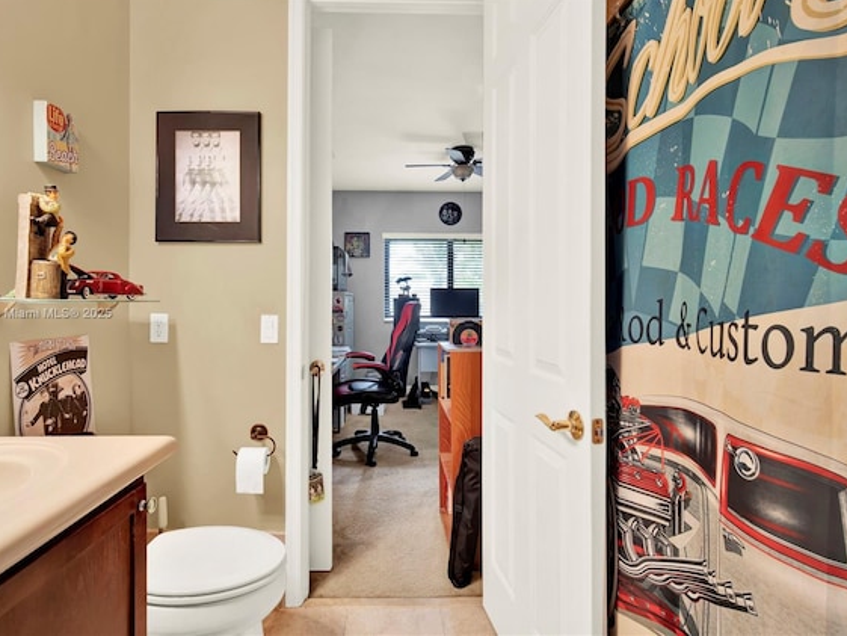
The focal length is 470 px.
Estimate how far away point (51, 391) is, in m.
1.495
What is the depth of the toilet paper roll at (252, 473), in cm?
179.1
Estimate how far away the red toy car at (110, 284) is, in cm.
141.6
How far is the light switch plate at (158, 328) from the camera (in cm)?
190.6
